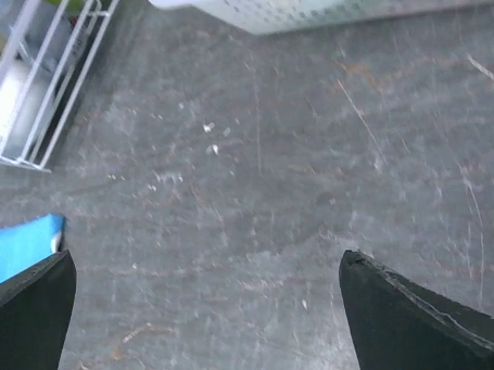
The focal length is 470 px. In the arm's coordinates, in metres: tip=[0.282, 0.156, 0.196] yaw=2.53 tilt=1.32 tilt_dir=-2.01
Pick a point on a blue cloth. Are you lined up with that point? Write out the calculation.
Blue cloth: pixel (4, 251)
Going straight down, the gripper lands at: (376, 328)
Error right in the image: about -0.393 m
Error up in the image: about 0.113 m
Image right, in the arm's axes = (cos(yaw), sin(yaw)) = (cos(2.53), sin(2.53)) = (-0.819, 0.574)
Image up, in the arm's axes = (-sin(yaw), cos(yaw)) = (-0.574, -0.819)
Move = error right * image right + error up * image up = -0.393 * (-0.819, 0.574) + 0.113 * (-0.574, -0.819) = (0.257, -0.318) m
Goal = tip + move = (0.282, 0.156) + (0.257, -0.318) = (0.539, -0.162) m
Length of the move = sqrt(0.257^2 + (-0.318)^2) = 0.409 m
Lined up (within 0.02 m)? 0.409 >= 0.02, so no
